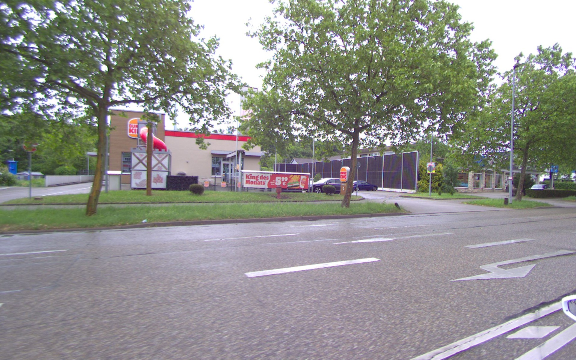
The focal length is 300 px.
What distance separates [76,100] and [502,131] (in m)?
33.4

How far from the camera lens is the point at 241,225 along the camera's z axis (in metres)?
10.4

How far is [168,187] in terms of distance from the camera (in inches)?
819

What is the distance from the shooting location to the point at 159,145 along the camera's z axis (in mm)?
21497

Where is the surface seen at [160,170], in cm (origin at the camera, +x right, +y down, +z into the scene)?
(-925, -78, 2098)

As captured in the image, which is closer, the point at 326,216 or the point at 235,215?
the point at 235,215

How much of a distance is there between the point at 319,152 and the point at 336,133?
10.1 feet

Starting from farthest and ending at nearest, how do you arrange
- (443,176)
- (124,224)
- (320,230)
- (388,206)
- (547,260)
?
1. (443,176)
2. (388,206)
3. (124,224)
4. (320,230)
5. (547,260)

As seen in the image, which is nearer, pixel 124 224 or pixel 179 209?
pixel 124 224

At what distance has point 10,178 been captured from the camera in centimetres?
2718

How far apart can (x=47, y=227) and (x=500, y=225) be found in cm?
1551

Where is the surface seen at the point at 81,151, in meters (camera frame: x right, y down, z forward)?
(-10.08, -1.44, 14.27)

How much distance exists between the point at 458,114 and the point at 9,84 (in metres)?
20.0

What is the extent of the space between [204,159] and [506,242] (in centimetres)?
2640

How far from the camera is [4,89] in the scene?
10606 mm

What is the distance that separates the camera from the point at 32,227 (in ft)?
29.7

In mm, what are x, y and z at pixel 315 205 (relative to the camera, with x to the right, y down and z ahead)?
(1245, 1123, 14828)

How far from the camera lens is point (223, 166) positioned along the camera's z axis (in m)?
30.2

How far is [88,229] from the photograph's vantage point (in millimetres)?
9701

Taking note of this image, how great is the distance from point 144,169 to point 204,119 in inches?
435

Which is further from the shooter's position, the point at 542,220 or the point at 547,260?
the point at 542,220

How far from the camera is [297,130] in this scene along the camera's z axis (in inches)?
726

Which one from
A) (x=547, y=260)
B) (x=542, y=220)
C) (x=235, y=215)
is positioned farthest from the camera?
(x=542, y=220)
